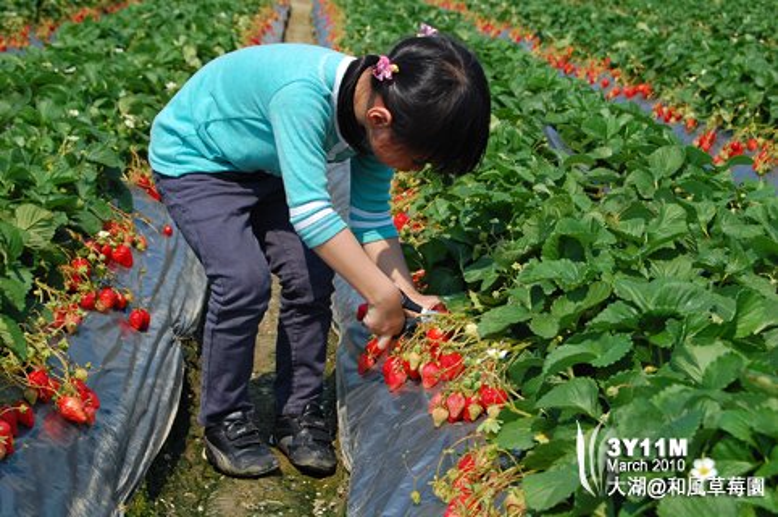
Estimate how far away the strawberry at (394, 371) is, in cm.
344.9
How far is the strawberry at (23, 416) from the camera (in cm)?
297.9
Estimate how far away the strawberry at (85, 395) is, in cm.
320.7
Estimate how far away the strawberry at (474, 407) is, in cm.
300.4
